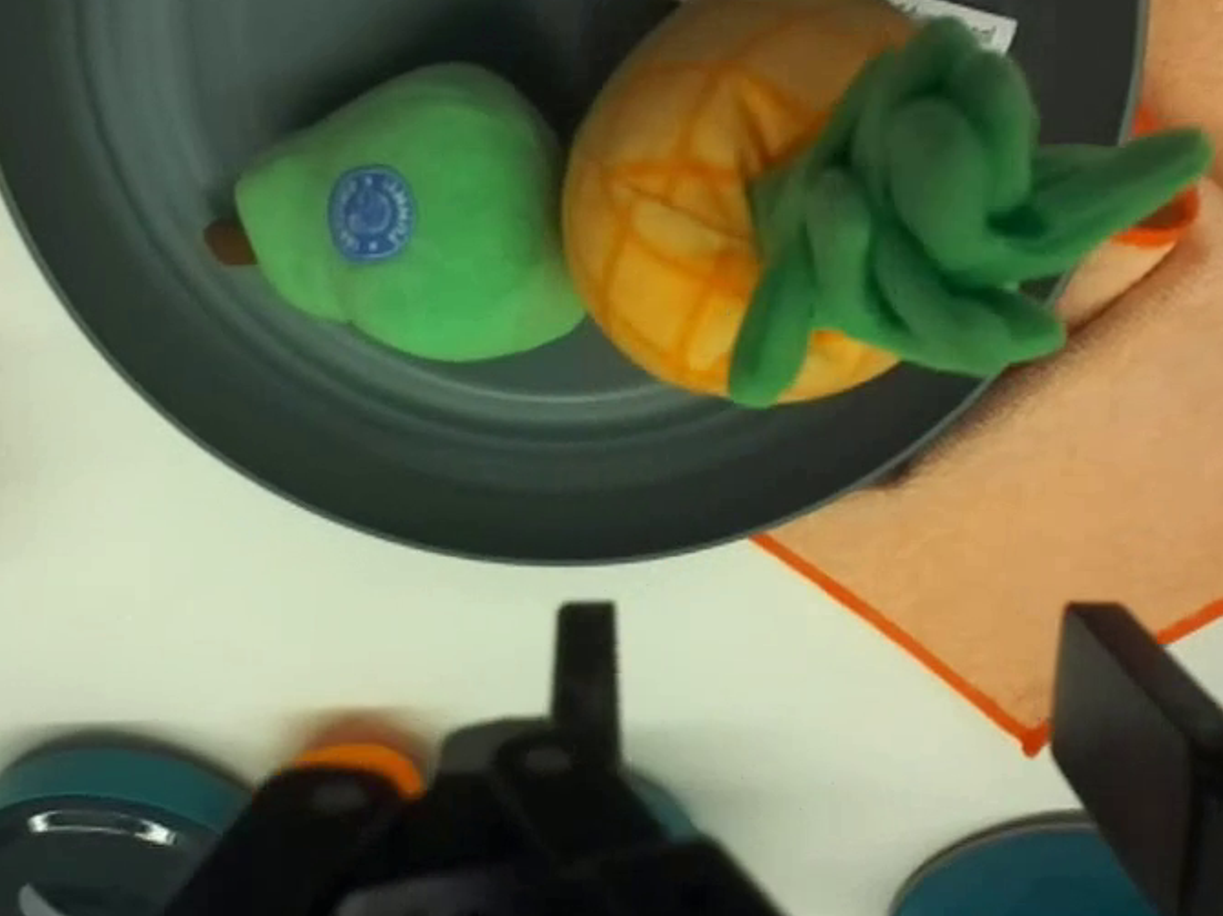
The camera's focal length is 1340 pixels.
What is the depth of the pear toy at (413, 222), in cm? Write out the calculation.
Actual span: about 6.0 cm
Opposite edges: (363, 96), (469, 362)
Span in pixels = sqrt((469 - 363)^2 + (362 - 96)^2) = 286 px
Distance from the camera = focal length * actual span / span in pixels = 1340 * 6.0 / 286 = 28.1 cm
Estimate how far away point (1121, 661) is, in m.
0.148
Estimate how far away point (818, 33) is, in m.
0.247
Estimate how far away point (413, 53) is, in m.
0.314
